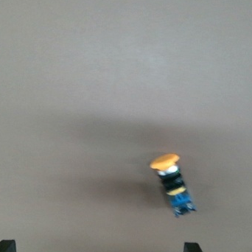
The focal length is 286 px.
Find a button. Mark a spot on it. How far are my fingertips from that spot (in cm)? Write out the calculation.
Where the fingertips would meet: at (102, 249), depth: about 16.4 cm
Button: at (173, 183), depth: about 37.6 cm
Ahead = object depth - fingertip depth = 37.6 - 16.4 = 21.2 cm
Right of the fingertips: about 8.0 cm
Down from the fingertips: about -0.9 cm
Straight-line distance = sqrt(ahead^2 + right^2 + down^2) = sqrt(21.2^2 + 8.0^2 + (-0.9)^2) = 22.7 cm
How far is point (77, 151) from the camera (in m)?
0.409
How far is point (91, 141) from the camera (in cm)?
40.5
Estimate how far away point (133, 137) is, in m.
0.399
